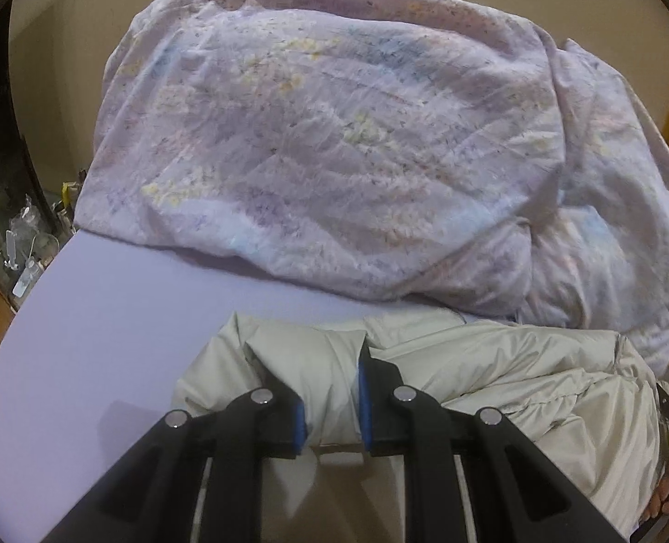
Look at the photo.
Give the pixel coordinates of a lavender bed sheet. (x=104, y=331)
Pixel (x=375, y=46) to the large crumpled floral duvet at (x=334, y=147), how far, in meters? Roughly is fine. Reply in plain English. I get 0.10 metres.
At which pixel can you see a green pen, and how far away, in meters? I don't see a green pen.
